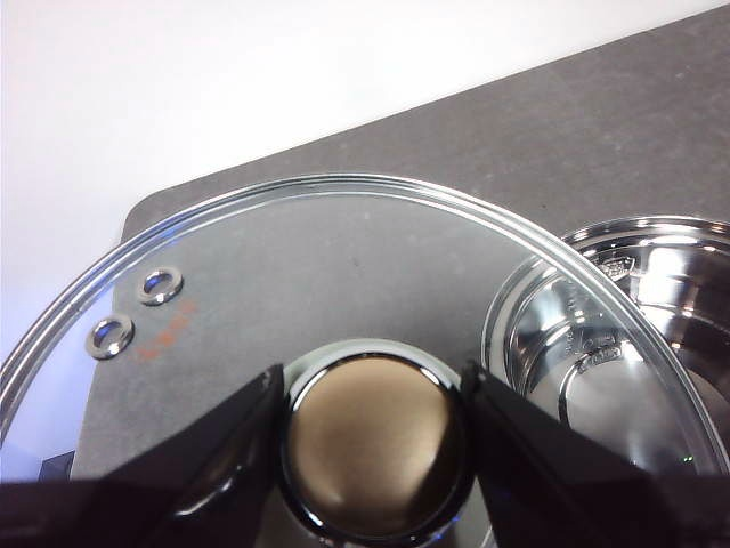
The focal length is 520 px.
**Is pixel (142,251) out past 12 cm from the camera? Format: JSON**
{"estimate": true}

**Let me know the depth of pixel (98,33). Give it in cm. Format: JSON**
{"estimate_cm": 67.5}

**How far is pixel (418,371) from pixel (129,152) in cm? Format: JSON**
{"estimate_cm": 82.5}

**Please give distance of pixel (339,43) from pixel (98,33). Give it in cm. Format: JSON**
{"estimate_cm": 31.9}

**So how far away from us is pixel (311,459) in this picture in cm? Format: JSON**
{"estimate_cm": 10.8}

